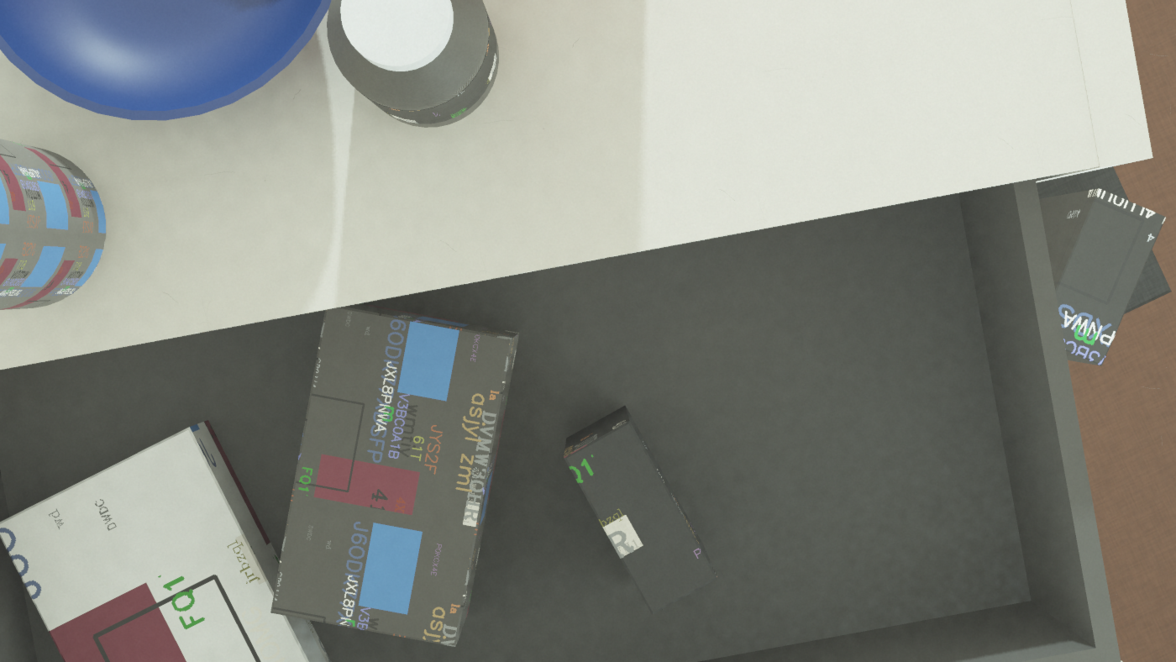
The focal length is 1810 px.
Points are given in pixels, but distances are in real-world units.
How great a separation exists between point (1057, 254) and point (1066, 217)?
2.8cm

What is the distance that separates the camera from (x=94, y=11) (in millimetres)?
595

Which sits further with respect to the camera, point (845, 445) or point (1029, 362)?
point (845, 445)

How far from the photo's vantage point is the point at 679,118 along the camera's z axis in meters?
0.60

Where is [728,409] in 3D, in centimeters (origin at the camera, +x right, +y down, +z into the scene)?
(5.8, 3.2, 74.2)

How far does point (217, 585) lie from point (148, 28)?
0.747ft

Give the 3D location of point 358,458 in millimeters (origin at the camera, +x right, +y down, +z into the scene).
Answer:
(-85, 47, 674)

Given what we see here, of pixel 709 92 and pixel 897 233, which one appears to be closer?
pixel 709 92

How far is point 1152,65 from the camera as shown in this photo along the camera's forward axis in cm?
187.0

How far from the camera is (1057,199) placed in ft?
3.56

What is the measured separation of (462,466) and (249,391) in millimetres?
117

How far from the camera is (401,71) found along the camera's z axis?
513mm

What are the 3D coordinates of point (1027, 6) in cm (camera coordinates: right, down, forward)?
(14.5, -10.7, 60.0)

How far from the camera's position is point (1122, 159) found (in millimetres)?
601

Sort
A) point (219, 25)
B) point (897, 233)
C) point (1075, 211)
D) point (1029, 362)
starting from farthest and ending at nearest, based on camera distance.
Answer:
point (1075, 211) > point (897, 233) > point (1029, 362) > point (219, 25)

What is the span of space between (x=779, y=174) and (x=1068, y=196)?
1.675 ft

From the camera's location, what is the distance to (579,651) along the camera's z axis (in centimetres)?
74.5

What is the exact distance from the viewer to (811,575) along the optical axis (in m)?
0.74

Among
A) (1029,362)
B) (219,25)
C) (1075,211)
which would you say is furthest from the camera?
(1075,211)

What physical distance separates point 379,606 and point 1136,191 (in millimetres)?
1382

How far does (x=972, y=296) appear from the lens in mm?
740

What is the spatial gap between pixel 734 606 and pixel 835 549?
0.155ft
